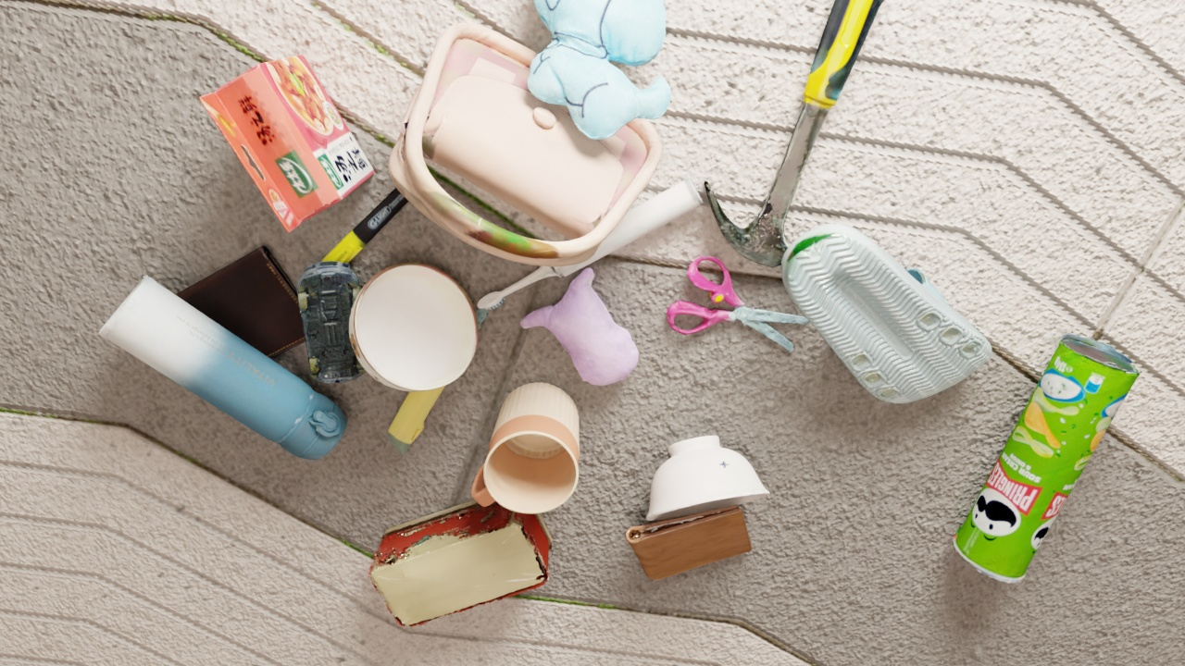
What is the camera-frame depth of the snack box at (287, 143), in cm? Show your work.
Edges: (246, 71), (332, 205)
Real size parallel to the image plane ≈ 12.5 cm
Size in pixels = √((332 - 246)² + (205 - 71)²) = 159 px
Focal length ≈ 850 px
Depth = focal length · real size / size in pixels = 850 · 12.5 / 159 = 66.8 cm
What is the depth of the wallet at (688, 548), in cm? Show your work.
Edges: (635, 555), (747, 531)
Real size parallel to the image plane ≈ 11.4 cm
Size in pixels = √((747 - 635)² + (555 - 531)²) = 115 px
Depth = focal length · real size / size in pixels = 850 · 11.4 / 115 = 84.3 cm
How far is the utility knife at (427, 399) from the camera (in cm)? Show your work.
Edges: (477, 308), (398, 449)
Real size parallel to the image plane ≈ 15.3 cm
Size in pixels = √((477 - 398)² + (449 - 308)²) = 162 px
Depth = focal length · real size / size in pixels = 850 · 15.3 / 162 = 80.3 cm
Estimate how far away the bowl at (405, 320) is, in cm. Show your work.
Edges: (348, 327), (477, 327)
Real size parallel to the image plane ≈ 11.4 cm
Size in pixels = 477 - 348 = 129 px
Depth = focal length · real size / size in pixels = 850 · 11.4 / 129 = 75.1 cm
